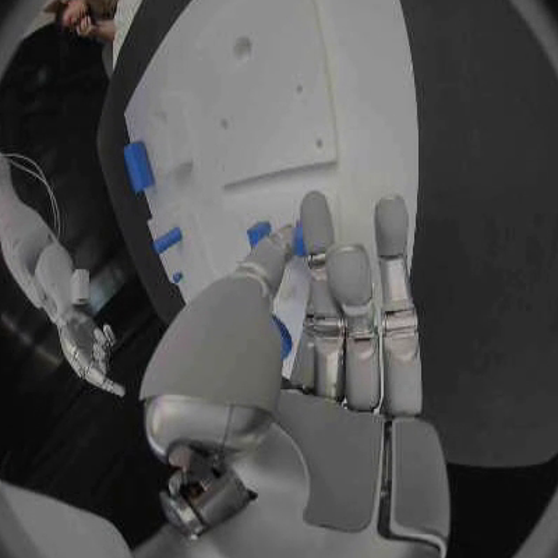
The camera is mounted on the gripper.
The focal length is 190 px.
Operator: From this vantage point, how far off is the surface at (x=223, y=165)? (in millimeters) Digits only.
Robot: 155
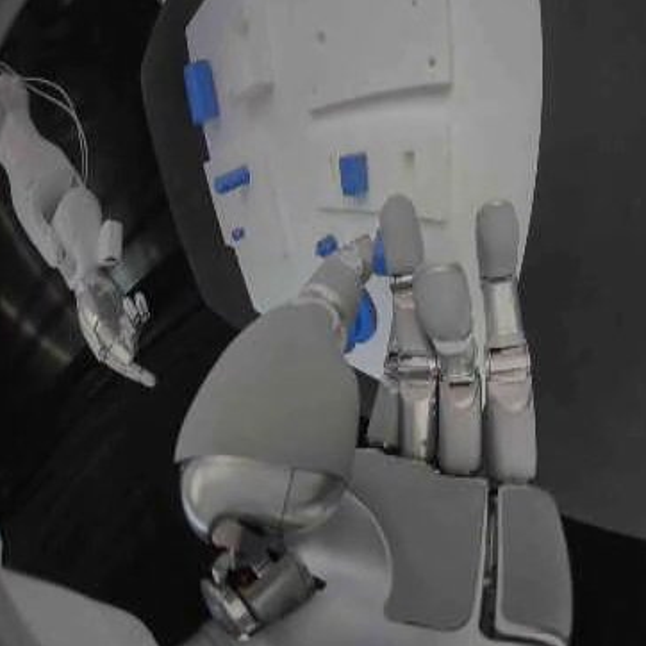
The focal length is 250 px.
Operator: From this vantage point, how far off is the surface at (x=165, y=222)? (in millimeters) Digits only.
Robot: 1148
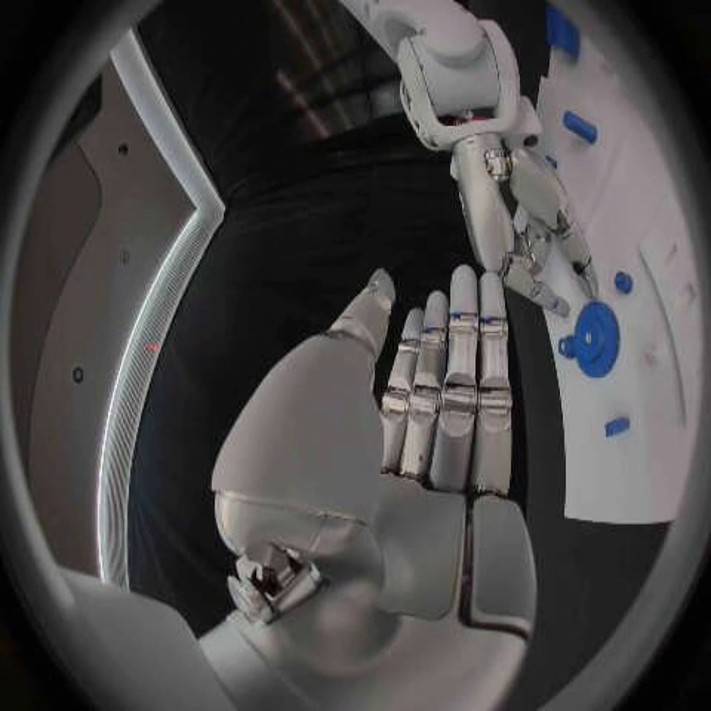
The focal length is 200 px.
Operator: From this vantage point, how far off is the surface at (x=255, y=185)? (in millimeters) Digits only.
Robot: 1252
